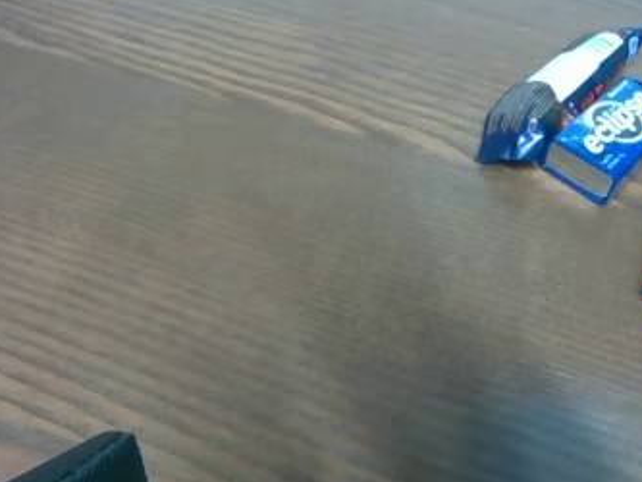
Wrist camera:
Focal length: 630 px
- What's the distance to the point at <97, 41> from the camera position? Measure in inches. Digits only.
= 14.6
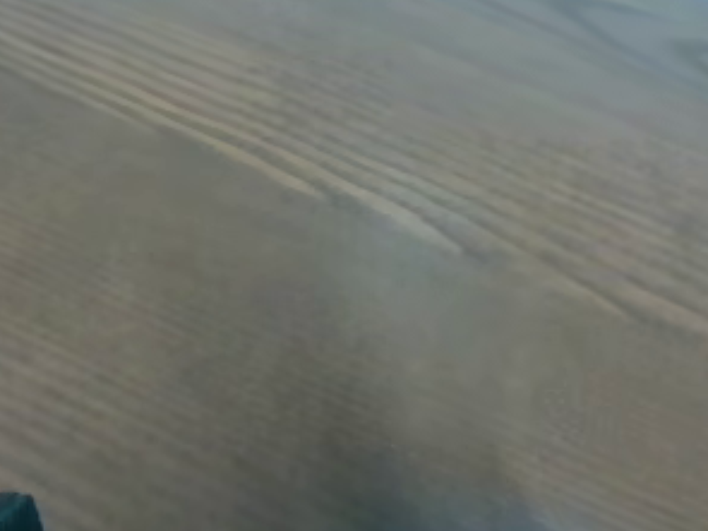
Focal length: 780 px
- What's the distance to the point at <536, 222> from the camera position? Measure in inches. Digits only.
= 13.5
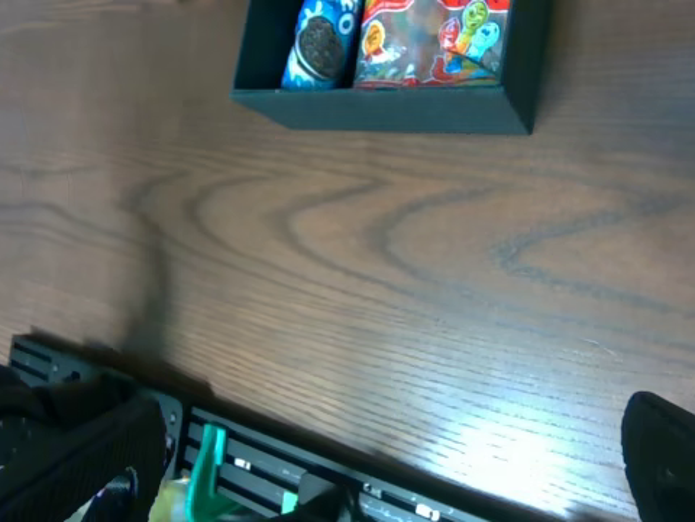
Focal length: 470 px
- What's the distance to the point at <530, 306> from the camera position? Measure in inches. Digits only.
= 11.6
